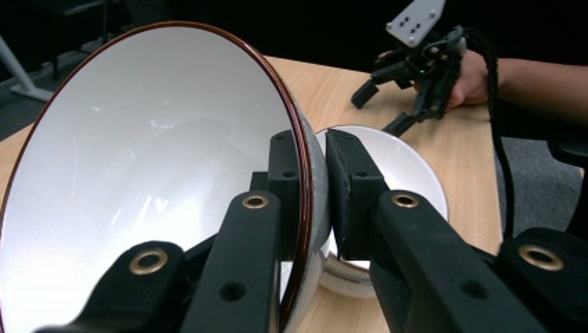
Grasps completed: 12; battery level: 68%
What distance is there between the tilted bowl at pixel column 139, row 181 and the spot at pixel column 107, row 249? Measure in centimetres. A rough figure will do. -> About 4 cm
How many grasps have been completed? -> 12 grasps
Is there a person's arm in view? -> Yes, a person's arm can be seen at the right.
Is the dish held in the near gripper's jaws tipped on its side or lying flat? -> It is tipped on its side.
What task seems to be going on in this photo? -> Picking up a bowl
Say whether the spot at pixel column 153, row 182 is located less than 9 cm from the camera that shot this. -> Nope
